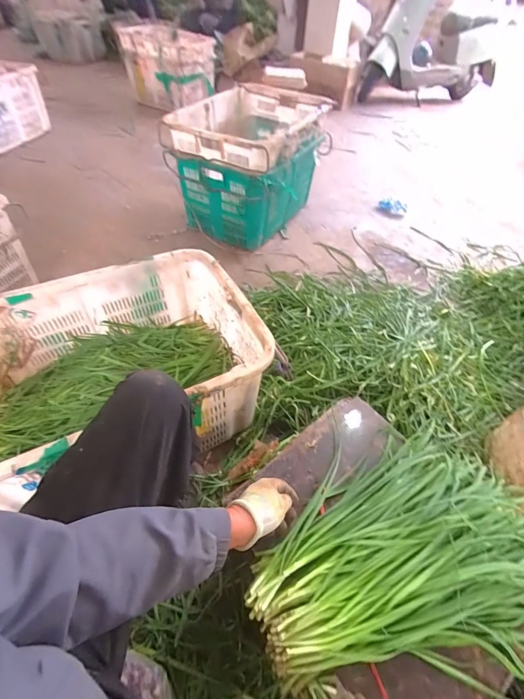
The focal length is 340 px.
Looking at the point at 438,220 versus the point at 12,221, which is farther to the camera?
the point at 438,220

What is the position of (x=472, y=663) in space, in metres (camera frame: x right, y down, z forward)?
(0.300, 0.447, 0.484)

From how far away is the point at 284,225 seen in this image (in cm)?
184.1

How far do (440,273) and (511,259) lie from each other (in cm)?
41.7

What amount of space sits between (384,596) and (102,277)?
879 mm

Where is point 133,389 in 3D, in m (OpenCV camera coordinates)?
(-0.176, 0.055, 0.464)

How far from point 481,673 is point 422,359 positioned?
756 mm

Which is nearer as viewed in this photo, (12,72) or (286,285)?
(286,285)

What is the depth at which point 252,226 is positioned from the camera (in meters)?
1.53

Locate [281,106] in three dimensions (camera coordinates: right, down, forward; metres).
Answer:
(0.103, -1.312, 1.835)

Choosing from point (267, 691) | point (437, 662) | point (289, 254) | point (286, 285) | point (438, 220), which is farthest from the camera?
point (438, 220)

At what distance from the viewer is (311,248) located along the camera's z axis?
164.9 cm

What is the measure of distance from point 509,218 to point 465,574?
2288mm

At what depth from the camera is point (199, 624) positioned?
0.66 meters

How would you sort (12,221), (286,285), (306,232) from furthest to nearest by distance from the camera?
(306,232), (286,285), (12,221)

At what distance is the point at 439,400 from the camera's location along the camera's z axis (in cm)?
102.7

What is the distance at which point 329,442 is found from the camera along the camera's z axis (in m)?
0.69

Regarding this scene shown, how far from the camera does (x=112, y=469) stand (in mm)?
437

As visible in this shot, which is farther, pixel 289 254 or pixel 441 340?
pixel 289 254

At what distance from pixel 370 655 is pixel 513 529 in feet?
1.07

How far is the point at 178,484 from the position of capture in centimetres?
48.7

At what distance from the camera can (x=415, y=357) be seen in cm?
105.7

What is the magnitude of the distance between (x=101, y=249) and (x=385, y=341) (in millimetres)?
1450
